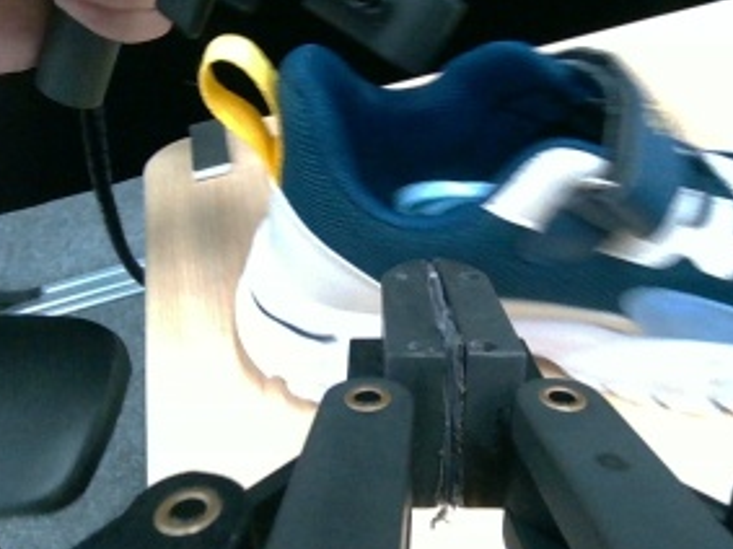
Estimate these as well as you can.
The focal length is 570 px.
[request] State how much farther from the camera pixel (713,22) is than pixel (37,485).
[reply] 125 mm
[request] Is the camera closer to pixel (58,446) than to pixel (726,449)?
[reply] no
[request] Does the camera see pixel (633,187) at a greater distance than pixel (718,148)?
[reply] no
[request] Depth reading at pixel (24,431)?
[reply] 228 mm
